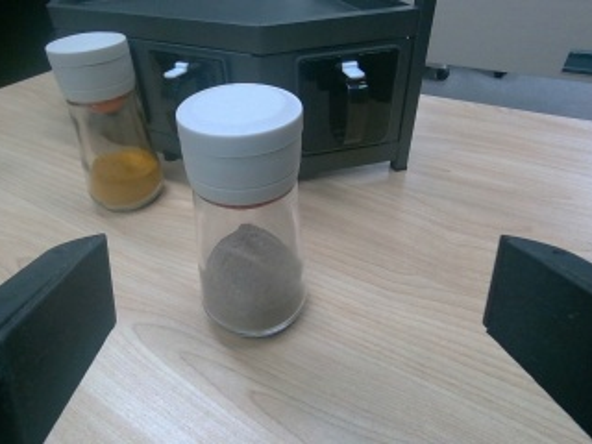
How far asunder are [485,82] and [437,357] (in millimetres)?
2198

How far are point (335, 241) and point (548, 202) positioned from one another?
19.4 cm

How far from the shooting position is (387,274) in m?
0.297

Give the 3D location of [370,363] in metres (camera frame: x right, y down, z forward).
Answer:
(0.043, 0.083, 0.239)

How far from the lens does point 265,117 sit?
174mm

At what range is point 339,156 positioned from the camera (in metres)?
0.379

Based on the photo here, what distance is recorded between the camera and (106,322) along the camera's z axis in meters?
0.087

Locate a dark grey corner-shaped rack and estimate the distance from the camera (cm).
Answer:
[259,56], 30.3 cm

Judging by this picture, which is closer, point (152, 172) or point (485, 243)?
point (485, 243)

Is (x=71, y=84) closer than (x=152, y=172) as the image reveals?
Yes

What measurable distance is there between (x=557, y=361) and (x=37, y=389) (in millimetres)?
97

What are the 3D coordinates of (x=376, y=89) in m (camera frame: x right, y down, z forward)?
(0.066, -0.110, 0.343)

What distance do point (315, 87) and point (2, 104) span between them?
1.709 ft

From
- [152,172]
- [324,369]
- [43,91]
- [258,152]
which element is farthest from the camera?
[43,91]

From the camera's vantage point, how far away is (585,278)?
0.262ft

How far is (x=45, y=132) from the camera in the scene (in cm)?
49.0

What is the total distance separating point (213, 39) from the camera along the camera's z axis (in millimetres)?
314

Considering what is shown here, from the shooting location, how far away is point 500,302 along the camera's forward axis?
0.098 meters
